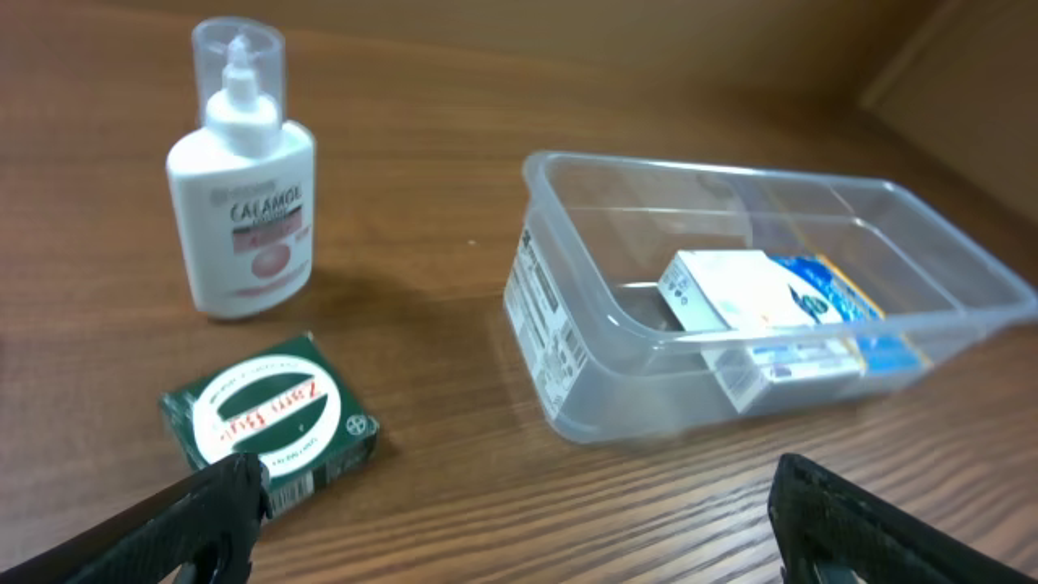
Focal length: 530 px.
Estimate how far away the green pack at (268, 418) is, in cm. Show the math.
True span: about 6.3 cm
Opposite edges: (236, 365), (313, 493)
Apparent span = sqrt((313 - 236)^2 + (493 - 365)^2) = 149 px
Distance from the camera = focal length * true span / apparent span = 530 * 6.3 / 149 = 22.4 cm
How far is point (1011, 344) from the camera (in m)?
0.475
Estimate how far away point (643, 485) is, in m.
0.267
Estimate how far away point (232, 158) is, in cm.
21.1
